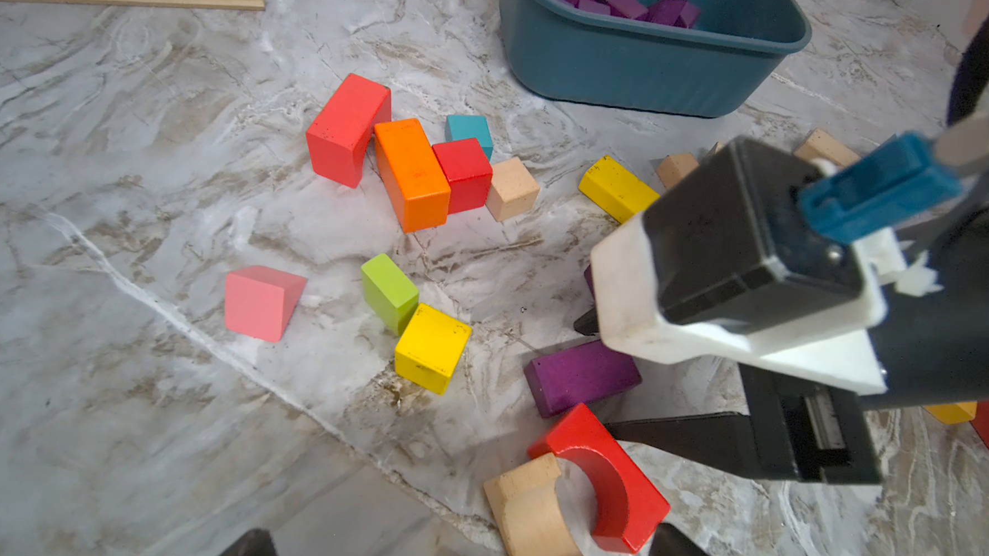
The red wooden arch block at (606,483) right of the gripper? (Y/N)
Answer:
Y.
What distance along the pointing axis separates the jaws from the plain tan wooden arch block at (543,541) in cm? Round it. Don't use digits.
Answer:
Five centimetres.
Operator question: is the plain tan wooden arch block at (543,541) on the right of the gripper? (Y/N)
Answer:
Y.
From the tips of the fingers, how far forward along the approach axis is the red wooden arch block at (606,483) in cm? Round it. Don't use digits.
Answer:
Seven centimetres.
